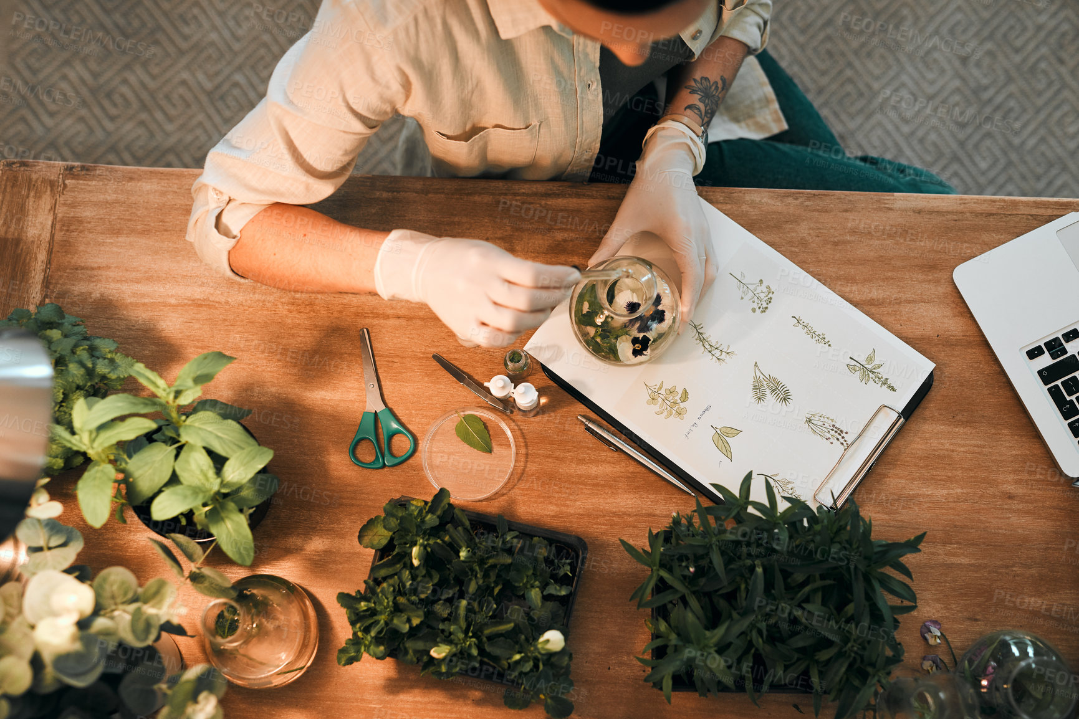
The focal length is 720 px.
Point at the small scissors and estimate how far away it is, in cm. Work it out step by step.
Pixel: (381, 414)
Edge pixels: (364, 328), (385, 466)
Span in pixels = √((385 - 364)² + (466 - 328)²) = 140 px
Actual span ≈ 11.9 cm
Depth = focal length × actual span / span in pixels = 720 × 11.9 / 140 = 61.2 cm
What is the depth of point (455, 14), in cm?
56.1
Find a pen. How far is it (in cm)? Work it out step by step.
Pixel: (629, 451)
Edge pixels: (577, 417), (696, 495)
Span in pixels = √((696 - 577)² + (495 - 417)²) = 142 px
Actual span ≈ 11.9 cm
Depth = focal length × actual span / span in pixels = 720 × 11.9 / 142 = 60.3 cm
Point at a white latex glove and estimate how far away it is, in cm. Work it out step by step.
Pixel: (472, 286)
Edge pixels: (376, 262), (556, 305)
Span in pixels = √((556 - 376)² + (305 - 262)²) = 185 px
Actual span ≈ 15.1 cm
Depth = focal length × actual span / span in pixels = 720 × 15.1 / 185 = 58.8 cm
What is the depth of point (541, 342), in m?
0.63
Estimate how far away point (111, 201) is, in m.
0.65
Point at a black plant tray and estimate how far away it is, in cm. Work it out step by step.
Pixel: (523, 531)
Edge pixels: (374, 550), (580, 571)
Span in pixels = √((580 - 374)² + (571 - 550)²) = 207 px
Actual span ≈ 16.4 cm
Depth = focal length × actual span / span in pixels = 720 × 16.4 / 207 = 57.0 cm
